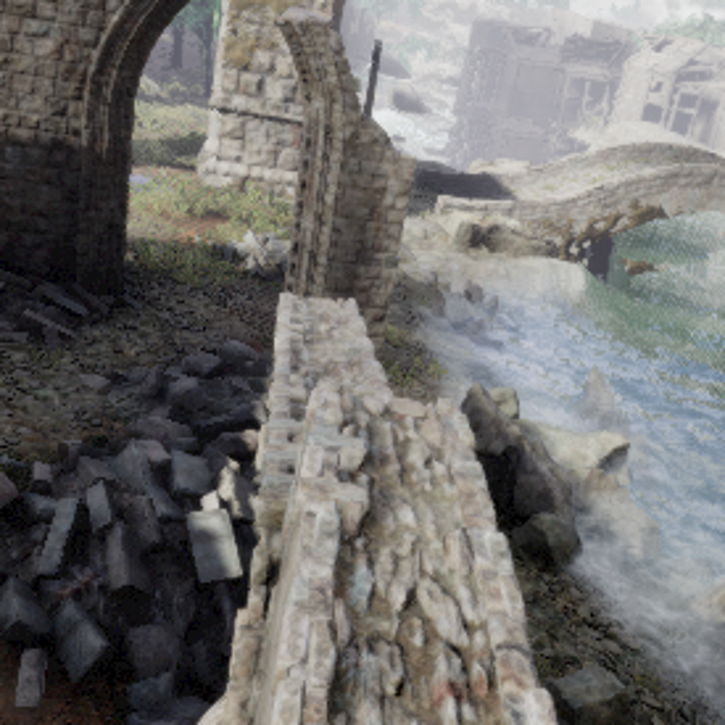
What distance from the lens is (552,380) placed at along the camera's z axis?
19.6 meters

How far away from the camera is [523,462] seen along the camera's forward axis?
11918 millimetres

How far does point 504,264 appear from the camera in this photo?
2481 centimetres

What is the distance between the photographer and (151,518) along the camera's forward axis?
8238 millimetres

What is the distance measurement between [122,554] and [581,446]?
27.5 ft

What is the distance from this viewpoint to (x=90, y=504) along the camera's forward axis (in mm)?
8402

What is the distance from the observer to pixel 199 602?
25.6ft

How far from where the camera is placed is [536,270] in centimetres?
2492

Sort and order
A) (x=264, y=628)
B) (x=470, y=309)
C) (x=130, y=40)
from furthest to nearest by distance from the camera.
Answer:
(x=470, y=309)
(x=130, y=40)
(x=264, y=628)

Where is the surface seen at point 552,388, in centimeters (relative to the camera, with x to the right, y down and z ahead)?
(441, 59, 1896)

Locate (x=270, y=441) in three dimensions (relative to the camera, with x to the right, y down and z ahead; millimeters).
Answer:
(-546, 497, 5872)

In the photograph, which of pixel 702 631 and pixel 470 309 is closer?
pixel 702 631

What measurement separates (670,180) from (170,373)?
20.9 meters

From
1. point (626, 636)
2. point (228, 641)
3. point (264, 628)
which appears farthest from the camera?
point (626, 636)

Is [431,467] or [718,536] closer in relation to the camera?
[431,467]

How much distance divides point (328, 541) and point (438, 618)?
0.52 metres

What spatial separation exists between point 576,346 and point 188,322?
12.0 meters

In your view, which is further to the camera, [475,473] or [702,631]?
[702,631]

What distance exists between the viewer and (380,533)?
363 centimetres

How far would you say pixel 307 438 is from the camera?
13.7 ft

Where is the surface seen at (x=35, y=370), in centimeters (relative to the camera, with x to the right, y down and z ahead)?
(-396, 3, 1181)

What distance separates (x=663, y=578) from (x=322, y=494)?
987 cm

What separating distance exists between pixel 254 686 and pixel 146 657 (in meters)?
3.18
